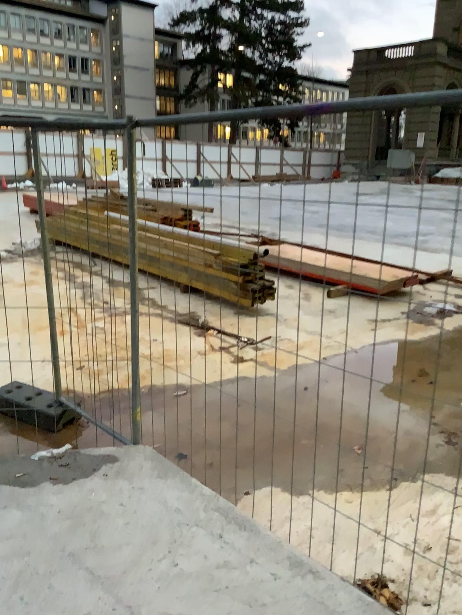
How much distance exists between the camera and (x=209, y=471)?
9.43 feet

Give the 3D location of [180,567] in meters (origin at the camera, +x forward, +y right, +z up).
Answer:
(1.93, -0.19, -1.01)

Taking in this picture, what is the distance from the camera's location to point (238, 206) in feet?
6.68

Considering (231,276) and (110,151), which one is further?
(110,151)

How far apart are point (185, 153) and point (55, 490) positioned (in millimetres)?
1673

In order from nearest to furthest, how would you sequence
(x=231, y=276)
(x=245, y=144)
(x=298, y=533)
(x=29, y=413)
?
(x=245, y=144)
(x=231, y=276)
(x=298, y=533)
(x=29, y=413)

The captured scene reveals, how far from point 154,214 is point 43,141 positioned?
3.56 ft

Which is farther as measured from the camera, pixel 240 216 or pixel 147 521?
pixel 147 521

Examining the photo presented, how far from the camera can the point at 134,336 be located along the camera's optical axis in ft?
8.63

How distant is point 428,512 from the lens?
102 inches

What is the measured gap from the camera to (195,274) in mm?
2320

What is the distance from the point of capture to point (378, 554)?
2.37 meters

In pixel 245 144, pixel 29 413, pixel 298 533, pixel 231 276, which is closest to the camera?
pixel 245 144

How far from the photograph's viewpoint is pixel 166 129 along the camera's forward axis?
7.43 ft

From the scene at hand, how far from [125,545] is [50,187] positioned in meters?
2.04

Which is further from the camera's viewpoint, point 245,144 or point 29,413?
point 29,413

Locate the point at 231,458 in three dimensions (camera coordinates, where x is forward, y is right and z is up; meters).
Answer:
(2.95, 0.01, -0.92)

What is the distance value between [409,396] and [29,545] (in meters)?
2.86

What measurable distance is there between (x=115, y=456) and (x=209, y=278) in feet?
3.62

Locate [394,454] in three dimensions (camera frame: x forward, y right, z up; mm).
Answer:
(3051, 984, -918)

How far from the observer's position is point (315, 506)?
2627 mm

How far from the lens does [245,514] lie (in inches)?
104

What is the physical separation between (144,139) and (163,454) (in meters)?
1.93
